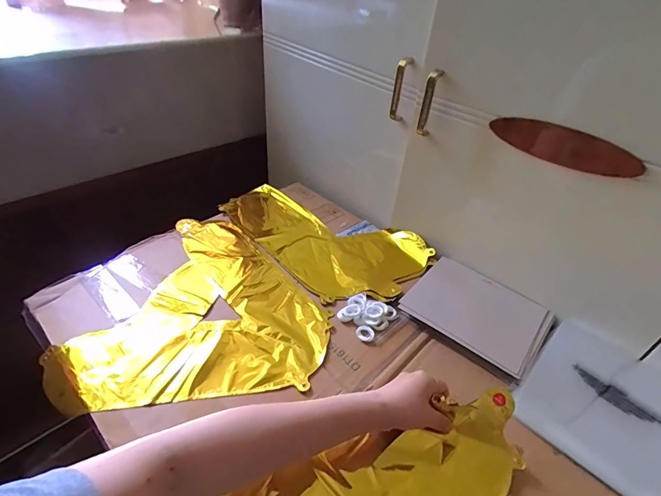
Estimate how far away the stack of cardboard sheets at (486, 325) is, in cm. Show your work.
Edge pixels: (421, 277), (540, 348)
Real size ≈ 22.5 cm
Size in pixels = √((540 − 421)² + (348 − 277)²) = 139 px
Focal length ≈ 380 px
Depth = focal length × real size ÷ size in pixels = 380 × 22.5 ÷ 139 = 61.5 cm
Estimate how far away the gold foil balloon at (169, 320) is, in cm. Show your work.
Edge pixels: (41, 356), (331, 327)
Real size ≈ 44.9 cm
Size in pixels = √((331 − 41)² + (356 − 327)²) = 291 px
Depth = focal length × real size ÷ size in pixels = 380 × 44.9 ÷ 291 = 58.6 cm
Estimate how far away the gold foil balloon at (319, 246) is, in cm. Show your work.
Edge pixels: (219, 207), (421, 273)
Real size ≈ 42.0 cm
Size in pixels = √((421 − 219)² + (273 − 207)²) = 213 px
Depth = focal length × real size ÷ size in pixels = 380 × 42.0 ÷ 213 = 74.9 cm
